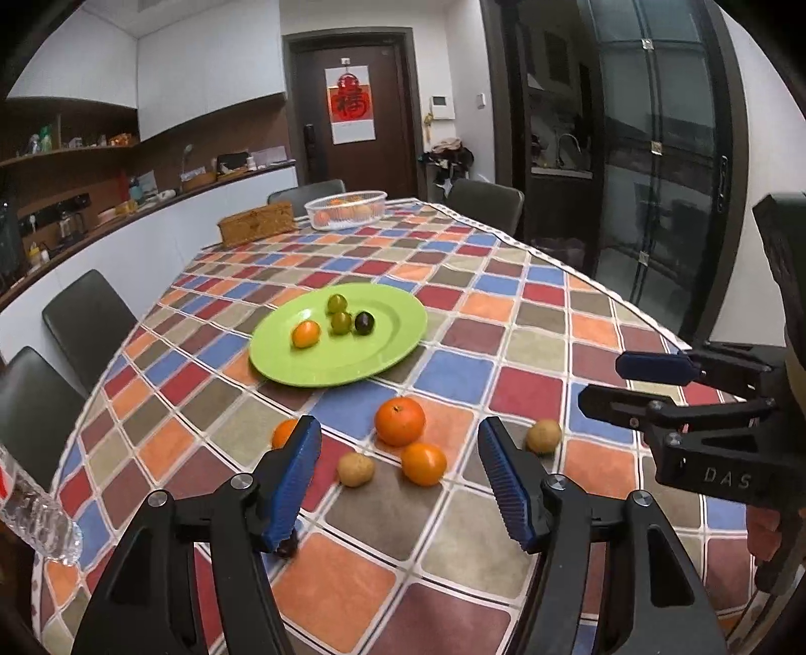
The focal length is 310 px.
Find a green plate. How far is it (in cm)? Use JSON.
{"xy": [348, 357], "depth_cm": 33.4}
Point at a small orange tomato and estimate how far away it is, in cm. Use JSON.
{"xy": [306, 333], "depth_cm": 34.5}
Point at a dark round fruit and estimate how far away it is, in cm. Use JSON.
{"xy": [365, 321], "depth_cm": 36.0}
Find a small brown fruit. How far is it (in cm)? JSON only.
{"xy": [356, 469], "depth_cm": 20.3}
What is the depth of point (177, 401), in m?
0.296
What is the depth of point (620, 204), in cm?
103.4
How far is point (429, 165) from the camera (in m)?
2.059
